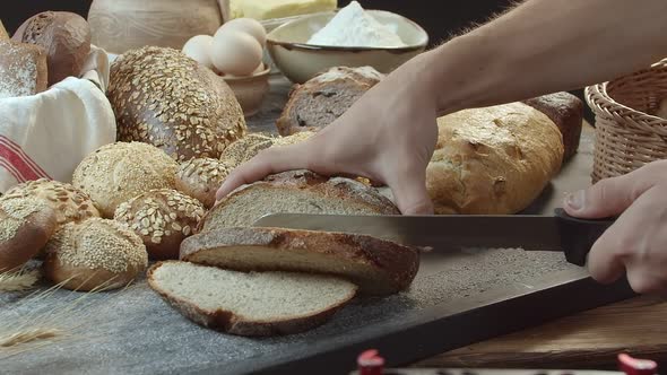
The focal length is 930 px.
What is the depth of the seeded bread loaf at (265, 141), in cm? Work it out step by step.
Edge pixels: (225, 163), (310, 130)
Real size ≈ 21.1 cm
Apparent size = √((310 - 225)² + (163 - 130)²) = 91 px
Depth = focal length × real size / apparent size = 930 × 21.1 / 91 = 215.6 cm
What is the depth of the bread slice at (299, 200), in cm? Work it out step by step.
Edge pixels: (201, 226), (398, 210)
Real size ≈ 37.4 cm
Apparent size = √((398 - 201)² + (226 - 210)²) = 198 px
Depth = focal length × real size / apparent size = 930 × 37.4 / 198 = 175.7 cm
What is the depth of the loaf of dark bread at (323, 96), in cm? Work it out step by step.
Edge pixels: (277, 127), (383, 74)
Real size ≈ 31.2 cm
Apparent size = √((383 - 277)² + (127 - 74)²) = 119 px
Depth = focal length × real size / apparent size = 930 × 31.2 / 119 = 243.8 cm
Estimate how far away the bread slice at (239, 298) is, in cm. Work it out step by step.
Edge pixels: (146, 275), (354, 296)
Real size ≈ 35.4 cm
Apparent size = √((354 - 146)² + (296 - 275)²) = 209 px
Depth = focal length × real size / apparent size = 930 × 35.4 / 209 = 157.5 cm
